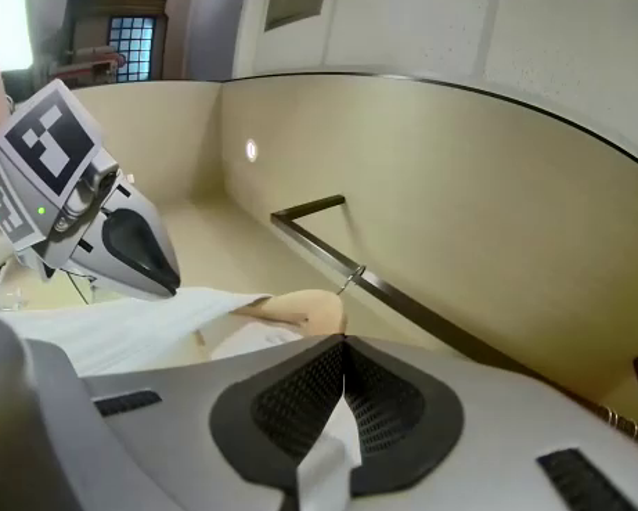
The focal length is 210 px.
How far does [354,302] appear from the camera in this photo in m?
0.598

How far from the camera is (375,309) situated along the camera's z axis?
0.564m

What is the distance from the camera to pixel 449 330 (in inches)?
8.60

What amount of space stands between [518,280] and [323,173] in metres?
0.499

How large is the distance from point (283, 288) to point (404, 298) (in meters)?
0.429

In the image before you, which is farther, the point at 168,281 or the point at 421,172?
the point at 421,172

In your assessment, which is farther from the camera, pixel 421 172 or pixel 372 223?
pixel 372 223

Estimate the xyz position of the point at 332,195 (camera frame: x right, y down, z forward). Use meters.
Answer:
(0.033, -0.148, 0.506)

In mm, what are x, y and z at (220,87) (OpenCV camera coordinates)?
(-506, -785, 790)

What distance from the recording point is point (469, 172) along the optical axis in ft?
0.900

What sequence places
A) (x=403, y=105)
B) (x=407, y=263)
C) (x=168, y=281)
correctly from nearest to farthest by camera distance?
(x=168, y=281) < (x=403, y=105) < (x=407, y=263)

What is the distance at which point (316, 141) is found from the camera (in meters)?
0.499

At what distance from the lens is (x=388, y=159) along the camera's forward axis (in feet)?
1.238

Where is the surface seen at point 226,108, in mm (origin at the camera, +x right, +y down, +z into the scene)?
(-455, -664, 808)

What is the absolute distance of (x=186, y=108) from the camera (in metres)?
0.757

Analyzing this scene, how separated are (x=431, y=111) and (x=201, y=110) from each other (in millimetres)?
1030

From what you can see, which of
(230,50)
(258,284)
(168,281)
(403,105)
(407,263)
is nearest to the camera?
(168,281)

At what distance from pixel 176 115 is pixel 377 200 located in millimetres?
990

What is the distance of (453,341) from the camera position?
0.211 m

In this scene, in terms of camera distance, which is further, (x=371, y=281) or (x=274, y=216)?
(x=274, y=216)

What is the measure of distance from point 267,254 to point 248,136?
1.543 feet

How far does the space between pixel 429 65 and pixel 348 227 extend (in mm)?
477

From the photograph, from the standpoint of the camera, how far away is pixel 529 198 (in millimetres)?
219
